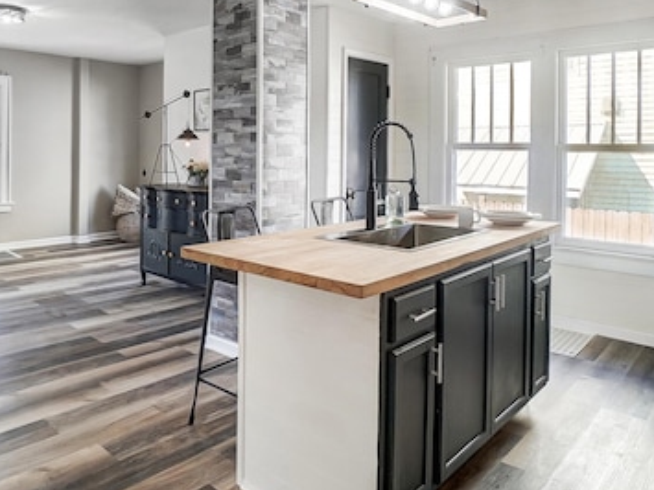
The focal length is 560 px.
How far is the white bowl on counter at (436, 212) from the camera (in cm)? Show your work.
Edges: (419, 211), (457, 212)
Real size ≈ 20.8 cm
Size in the image = √((457 − 419)² + (212 − 211)²) = 38 px
Depth = focal length × real size ÷ size in the image = 560 × 20.8 ÷ 38 = 306.5 cm
